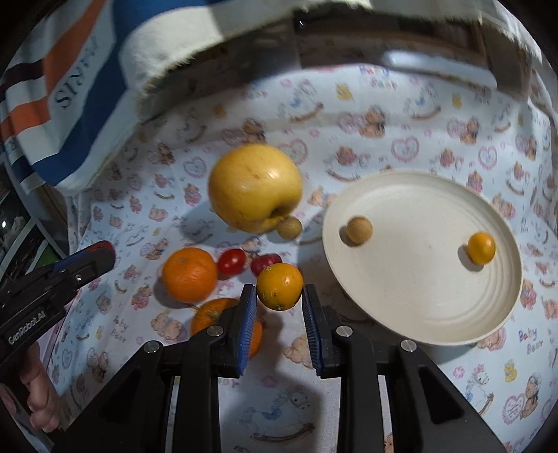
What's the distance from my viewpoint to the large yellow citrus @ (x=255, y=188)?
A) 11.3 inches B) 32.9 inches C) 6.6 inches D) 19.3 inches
C) 6.6 inches
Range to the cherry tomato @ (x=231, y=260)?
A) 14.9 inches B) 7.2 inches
B) 7.2 inches
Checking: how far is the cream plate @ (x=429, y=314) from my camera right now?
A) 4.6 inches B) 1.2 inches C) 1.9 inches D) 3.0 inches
A) 4.6 inches
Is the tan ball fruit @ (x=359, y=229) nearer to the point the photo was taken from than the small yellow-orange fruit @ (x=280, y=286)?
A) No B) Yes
A) No
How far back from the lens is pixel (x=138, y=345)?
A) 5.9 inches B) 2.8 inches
A) 5.9 inches
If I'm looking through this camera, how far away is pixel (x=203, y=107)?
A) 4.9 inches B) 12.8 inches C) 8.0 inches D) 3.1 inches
C) 8.0 inches
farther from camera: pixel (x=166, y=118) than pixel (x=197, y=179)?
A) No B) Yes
A) No
